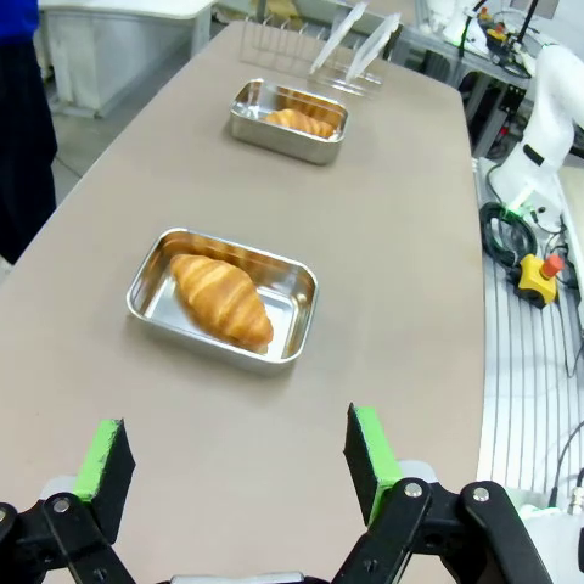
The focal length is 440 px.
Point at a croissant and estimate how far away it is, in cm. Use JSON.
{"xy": [219, 292], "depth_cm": 46.7}
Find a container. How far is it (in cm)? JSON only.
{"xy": [286, 285], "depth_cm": 50.9}
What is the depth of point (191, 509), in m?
0.380
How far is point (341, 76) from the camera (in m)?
0.853
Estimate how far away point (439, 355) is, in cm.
49.7
